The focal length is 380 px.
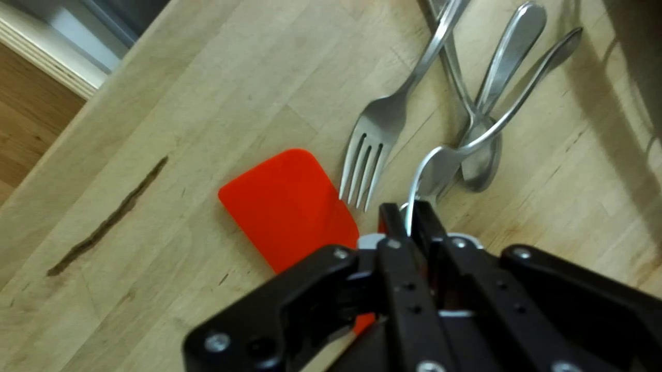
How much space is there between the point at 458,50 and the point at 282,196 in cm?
13.1

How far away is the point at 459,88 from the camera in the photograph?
0.222 metres

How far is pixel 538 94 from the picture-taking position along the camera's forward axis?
246 millimetres

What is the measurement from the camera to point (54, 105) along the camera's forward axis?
0.907 m

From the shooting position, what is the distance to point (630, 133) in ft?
0.926

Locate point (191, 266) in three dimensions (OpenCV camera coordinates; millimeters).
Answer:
(-79, 44, 210)

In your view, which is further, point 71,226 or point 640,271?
point 640,271

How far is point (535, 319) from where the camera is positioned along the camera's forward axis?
0.278 feet

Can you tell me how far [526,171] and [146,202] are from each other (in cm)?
24.1

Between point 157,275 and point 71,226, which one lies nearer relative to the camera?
point 71,226

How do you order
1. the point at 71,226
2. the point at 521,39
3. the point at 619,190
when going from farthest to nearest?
the point at 619,190, the point at 521,39, the point at 71,226

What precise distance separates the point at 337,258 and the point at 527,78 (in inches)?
7.68

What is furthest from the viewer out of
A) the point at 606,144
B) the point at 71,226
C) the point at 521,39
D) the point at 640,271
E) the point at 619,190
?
the point at 640,271

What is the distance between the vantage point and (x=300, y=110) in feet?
0.662

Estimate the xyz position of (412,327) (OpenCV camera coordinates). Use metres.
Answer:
(0.017, 0.030, 0.081)

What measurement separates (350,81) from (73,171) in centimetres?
14.3

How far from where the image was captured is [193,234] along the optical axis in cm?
20.5

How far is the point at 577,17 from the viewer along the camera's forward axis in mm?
237

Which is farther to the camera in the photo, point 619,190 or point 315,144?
point 619,190

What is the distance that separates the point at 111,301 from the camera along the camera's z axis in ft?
0.667

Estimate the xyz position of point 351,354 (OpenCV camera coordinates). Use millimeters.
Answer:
(4, 37, 84)

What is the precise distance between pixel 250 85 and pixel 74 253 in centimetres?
12.2

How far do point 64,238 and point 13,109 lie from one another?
37.64 inches
